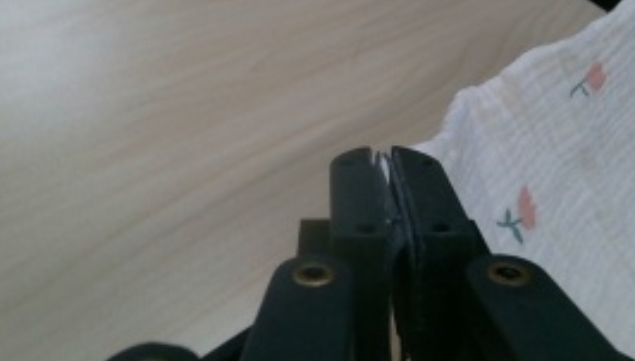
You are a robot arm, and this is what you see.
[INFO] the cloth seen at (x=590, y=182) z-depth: 249 mm.
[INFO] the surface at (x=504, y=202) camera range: 205 mm.
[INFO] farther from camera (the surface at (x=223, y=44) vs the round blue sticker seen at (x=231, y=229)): Not found.
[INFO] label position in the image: Not in view.
